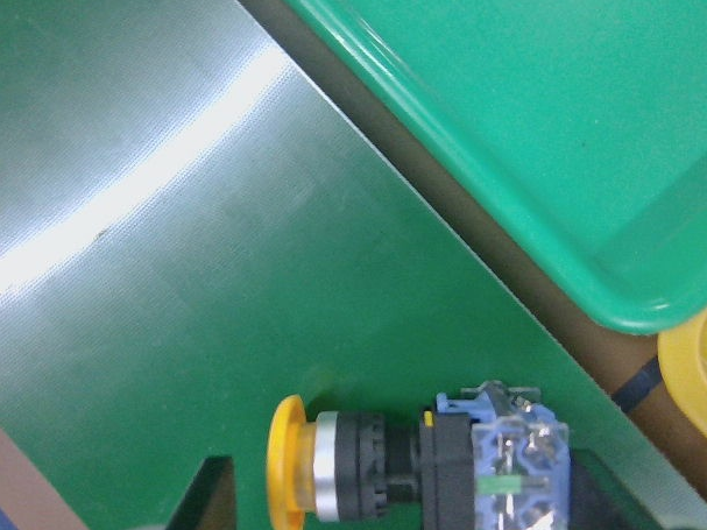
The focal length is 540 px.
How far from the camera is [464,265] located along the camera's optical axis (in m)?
0.161

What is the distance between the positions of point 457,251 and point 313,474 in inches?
2.94

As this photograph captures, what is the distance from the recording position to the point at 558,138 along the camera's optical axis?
0.722 feet

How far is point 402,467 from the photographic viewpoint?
13.7 cm

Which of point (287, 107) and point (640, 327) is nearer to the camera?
point (287, 107)

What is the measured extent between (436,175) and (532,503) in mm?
138

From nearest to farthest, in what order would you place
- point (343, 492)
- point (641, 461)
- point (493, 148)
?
point (343, 492) → point (641, 461) → point (493, 148)

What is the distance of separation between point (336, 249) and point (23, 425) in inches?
4.63

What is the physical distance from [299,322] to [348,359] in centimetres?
1.9

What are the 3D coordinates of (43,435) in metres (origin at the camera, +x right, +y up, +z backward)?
(-0.101, -0.055, -0.176)

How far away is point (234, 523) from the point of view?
0.484 feet

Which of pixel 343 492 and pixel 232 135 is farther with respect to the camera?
pixel 232 135

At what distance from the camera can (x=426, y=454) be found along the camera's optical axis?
0.134m

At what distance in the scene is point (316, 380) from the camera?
16.7 centimetres

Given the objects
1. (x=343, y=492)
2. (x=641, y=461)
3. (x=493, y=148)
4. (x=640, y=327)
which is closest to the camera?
(x=343, y=492)

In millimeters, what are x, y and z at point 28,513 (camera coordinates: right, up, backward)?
(-153, -117, -252)

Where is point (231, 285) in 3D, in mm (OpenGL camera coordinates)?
(-38, -7, -169)

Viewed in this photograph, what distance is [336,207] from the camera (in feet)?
0.541

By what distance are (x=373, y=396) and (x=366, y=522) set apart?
4.0cm

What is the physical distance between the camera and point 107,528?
0.571 feet

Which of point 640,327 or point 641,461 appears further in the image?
point 640,327

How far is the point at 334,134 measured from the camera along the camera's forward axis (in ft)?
0.538

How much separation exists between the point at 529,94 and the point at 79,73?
0.544 ft
